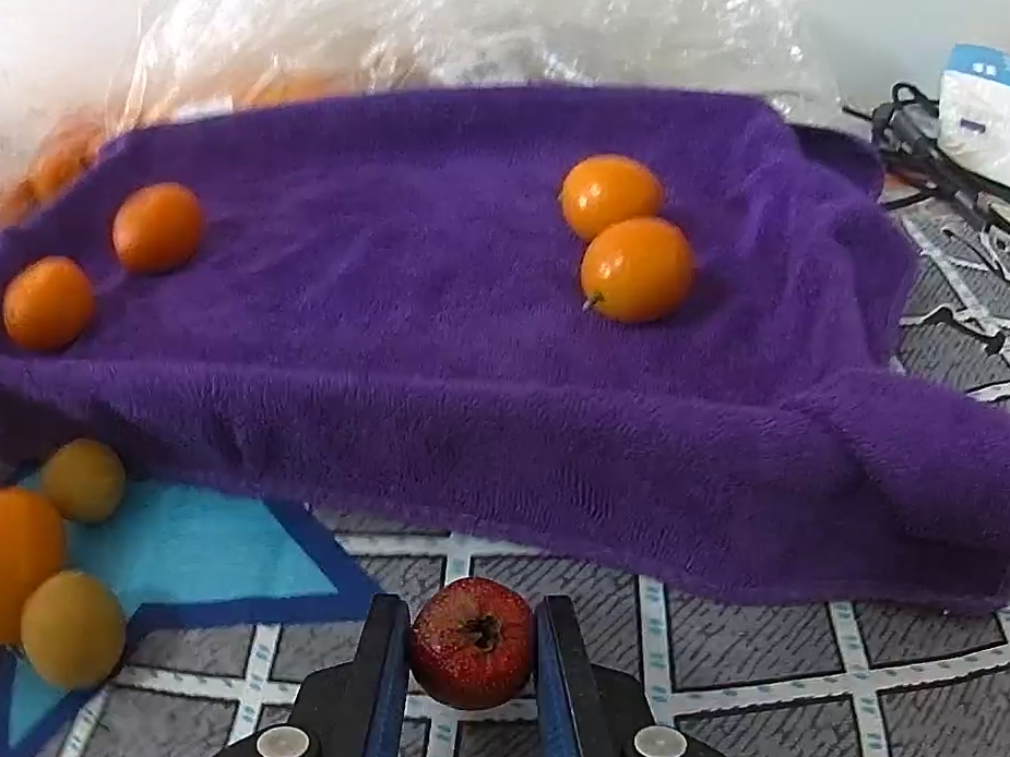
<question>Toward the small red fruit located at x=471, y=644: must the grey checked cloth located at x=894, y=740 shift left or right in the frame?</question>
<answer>Left</answer>
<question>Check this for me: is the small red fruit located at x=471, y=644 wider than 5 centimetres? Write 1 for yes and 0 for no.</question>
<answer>0</answer>
